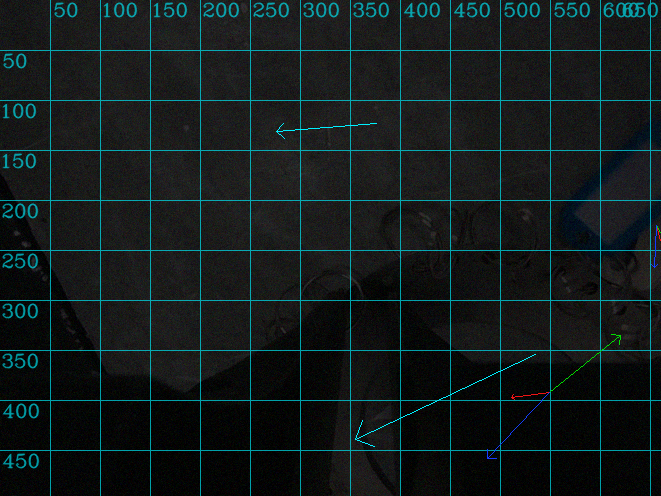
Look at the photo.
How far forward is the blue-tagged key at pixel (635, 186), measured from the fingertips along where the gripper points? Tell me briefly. Still 0.6 inches.
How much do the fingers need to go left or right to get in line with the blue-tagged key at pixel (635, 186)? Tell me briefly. Close to 3.1 inches right.
